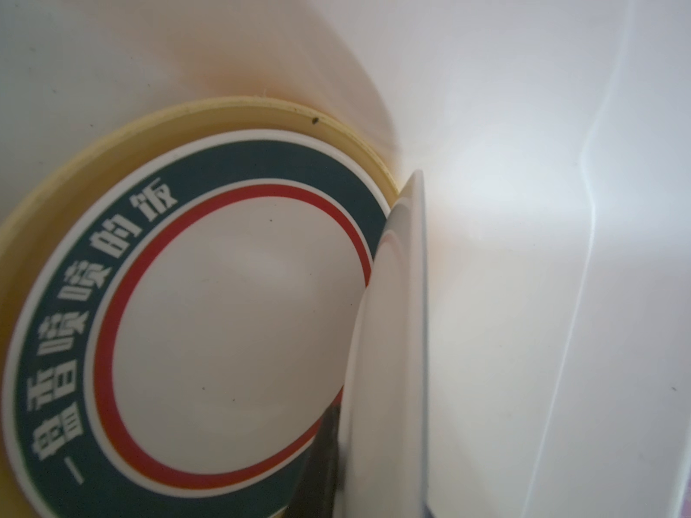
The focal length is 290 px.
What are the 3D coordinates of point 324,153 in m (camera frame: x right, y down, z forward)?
(-0.009, -0.045, 0.130)

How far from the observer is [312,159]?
12.9 cm

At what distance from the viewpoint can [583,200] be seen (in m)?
0.128

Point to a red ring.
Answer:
(224, 314)

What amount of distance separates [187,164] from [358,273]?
9.8 cm

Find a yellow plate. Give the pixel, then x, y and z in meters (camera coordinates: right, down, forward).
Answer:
[80,156], at (-0.073, -0.026, 0.083)

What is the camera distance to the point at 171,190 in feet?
0.332

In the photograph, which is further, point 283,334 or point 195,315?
point 283,334

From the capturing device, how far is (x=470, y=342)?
7.10 inches

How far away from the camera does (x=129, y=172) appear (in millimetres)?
90

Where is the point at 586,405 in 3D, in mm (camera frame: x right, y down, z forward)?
(119, 67, 139)

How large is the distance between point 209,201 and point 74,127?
0.053 meters

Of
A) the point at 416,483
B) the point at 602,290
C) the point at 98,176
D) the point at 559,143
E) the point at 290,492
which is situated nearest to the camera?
the point at 416,483

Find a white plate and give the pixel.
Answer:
[388,358]

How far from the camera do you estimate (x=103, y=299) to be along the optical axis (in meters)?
0.098

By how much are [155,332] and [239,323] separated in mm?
33

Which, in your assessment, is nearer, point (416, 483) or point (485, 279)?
point (416, 483)

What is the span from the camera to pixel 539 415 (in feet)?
0.496

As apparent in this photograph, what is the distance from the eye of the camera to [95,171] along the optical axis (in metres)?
0.085

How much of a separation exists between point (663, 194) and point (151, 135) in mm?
183
